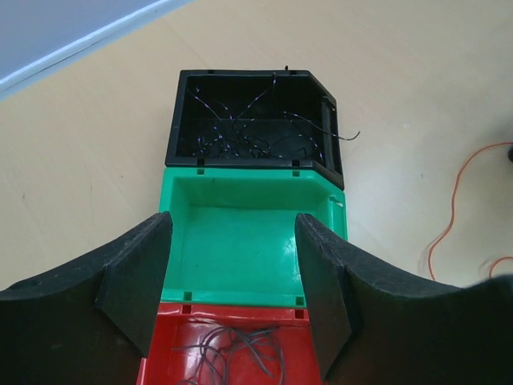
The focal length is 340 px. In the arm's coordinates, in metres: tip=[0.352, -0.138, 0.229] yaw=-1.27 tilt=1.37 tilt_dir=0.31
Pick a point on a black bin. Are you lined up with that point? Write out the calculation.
Black bin: at (238, 118)
Where the gripper would land, going straight down: (251, 298)
Error right in the image: about -0.013 m
Error up in the image: about 0.206 m
Image right, in the arm's axes = (cos(yaw), sin(yaw)) = (cos(-1.27), sin(-1.27)) = (0.296, -0.955)
Image up, in the arm's axes = (-sin(yaw), cos(yaw)) = (0.955, 0.296)
Move = error right * image right + error up * image up = -0.013 * (0.296, -0.955) + 0.206 * (0.955, 0.296) = (0.193, 0.073) m
New position = tip + move = (0.352, -0.138) + (0.193, 0.073) = (0.545, -0.065) m
Distance to move = sqrt(0.193^2 + 0.073^2) = 0.206 m
Lined up (within 0.02 m)? 0.206 >= 0.02, so no
